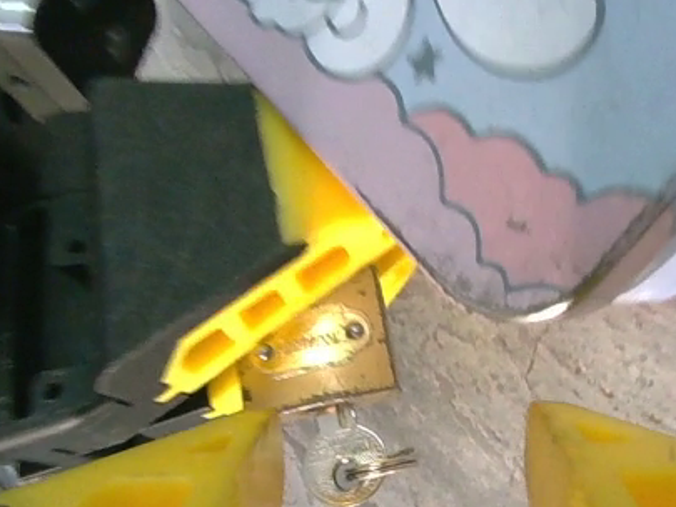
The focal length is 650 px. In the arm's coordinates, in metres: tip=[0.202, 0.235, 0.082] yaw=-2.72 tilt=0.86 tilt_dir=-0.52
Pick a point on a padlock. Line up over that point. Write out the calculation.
Padlock: pixel (316, 349)
Going straight down, the gripper lands at: (572, 396)
Offset right in the image ≈ -0.029 m
Offset up in the image ≈ 0.012 m
Image right, in the arm's axes = (cos(yaw), sin(yaw)) = (cos(-2.72), sin(-2.72)) = (-0.912, -0.409)
Image up, in the arm's axes = (-sin(yaw), cos(yaw)) = (0.409, -0.912)
Move = offset right × image right + offset up × image up = -0.029 × (-0.912, -0.409) + 0.012 × (0.409, -0.912) = (0.031, 0.001) m
Goal = tip + move = (0.202, 0.235) + (0.031, 0.001) = (0.233, 0.236) m
Length of the move = √(0.031² + 0.001²) = 0.031 m
Lined up before the move (within 0.02 m)? 0.031 ≥ 0.02, so no
